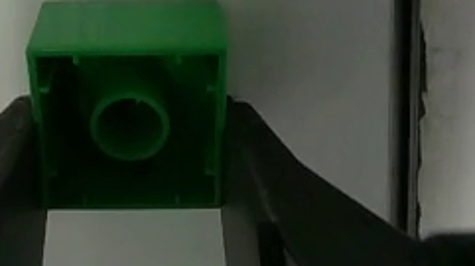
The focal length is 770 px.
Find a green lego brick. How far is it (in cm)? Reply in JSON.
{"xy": [127, 73], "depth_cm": 13.4}
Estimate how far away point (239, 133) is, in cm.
12.3
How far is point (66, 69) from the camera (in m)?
0.139
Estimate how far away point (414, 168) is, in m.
0.158
